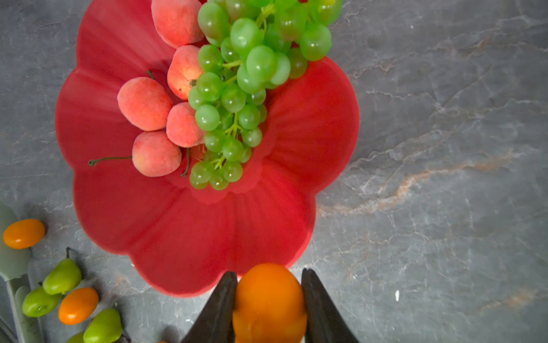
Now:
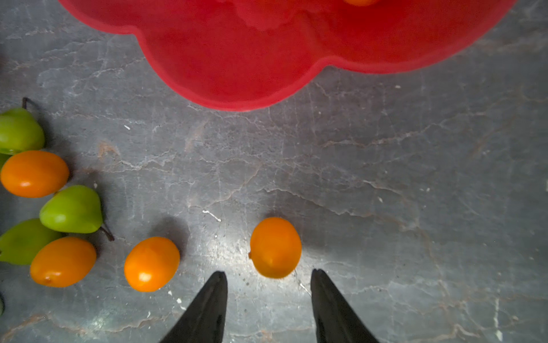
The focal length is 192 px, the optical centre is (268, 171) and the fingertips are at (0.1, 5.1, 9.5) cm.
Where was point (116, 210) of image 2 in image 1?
[131, 320]
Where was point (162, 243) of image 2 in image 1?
out of view
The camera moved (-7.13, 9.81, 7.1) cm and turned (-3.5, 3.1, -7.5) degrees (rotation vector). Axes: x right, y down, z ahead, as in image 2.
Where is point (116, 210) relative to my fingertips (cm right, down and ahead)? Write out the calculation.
Same point in image 1: (131, 320)
Lens distortion: small, but non-square pixels can throw off triangulation
Estimated depth: about 15.4 cm
Right of the camera: about -12.2 cm
Down from the camera: about 2.9 cm
Offset = (right, down, depth) - fingertips = (-12.2, 2.9, 15.4) - (0.1, 5.1, 9.5) = (-12.3, -2.2, 5.9) cm
Between the fingers? no
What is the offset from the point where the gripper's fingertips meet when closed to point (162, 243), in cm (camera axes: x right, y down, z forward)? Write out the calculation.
Same point in image 1: out of view, so can't triangulate
Estimated depth: about 13.2 cm
Right of the camera: about -7.3 cm
Down from the camera: about 4.6 cm
Offset = (right, down, depth) - fingertips = (-7.3, 4.6, 13.2) - (0.1, 5.1, 9.5) = (-7.4, -0.5, 3.7) cm
Between the fingers? no
